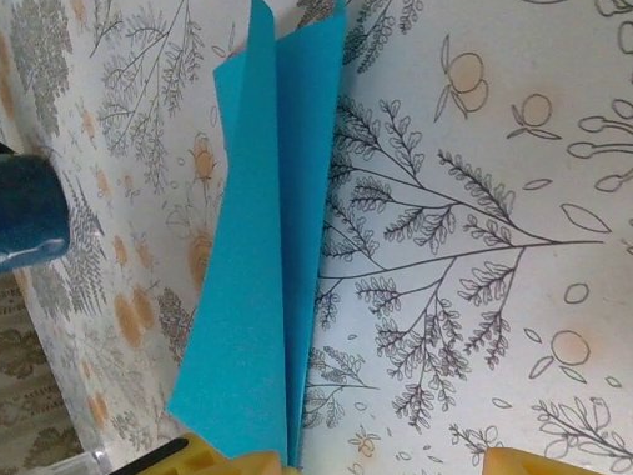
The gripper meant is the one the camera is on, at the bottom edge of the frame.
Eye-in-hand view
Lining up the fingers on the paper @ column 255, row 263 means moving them 35 mm to the left and 19 mm up.
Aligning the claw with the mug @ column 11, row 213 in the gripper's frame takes 257 mm to the left and 25 mm down.
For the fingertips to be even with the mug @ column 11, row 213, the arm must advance 263 mm.
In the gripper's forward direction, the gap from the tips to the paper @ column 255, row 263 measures 59 mm.
